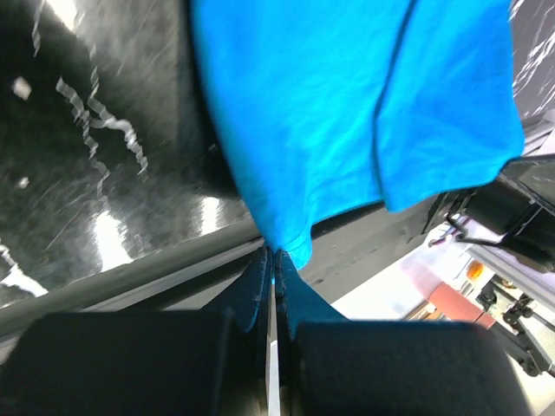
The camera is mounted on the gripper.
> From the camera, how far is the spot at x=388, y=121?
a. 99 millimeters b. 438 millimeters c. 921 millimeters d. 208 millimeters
d
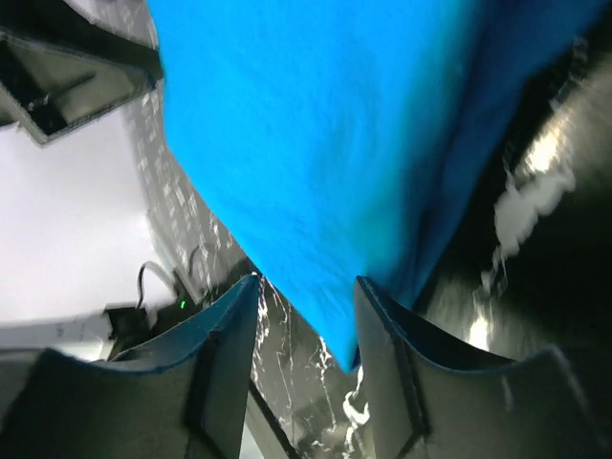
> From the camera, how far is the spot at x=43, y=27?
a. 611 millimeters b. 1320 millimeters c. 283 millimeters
c
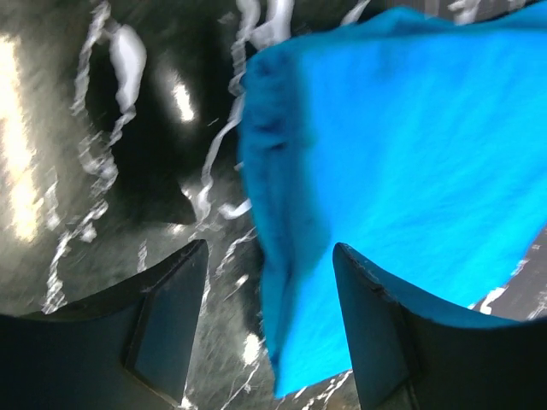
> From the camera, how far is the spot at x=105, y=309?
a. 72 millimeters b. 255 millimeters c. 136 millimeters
a
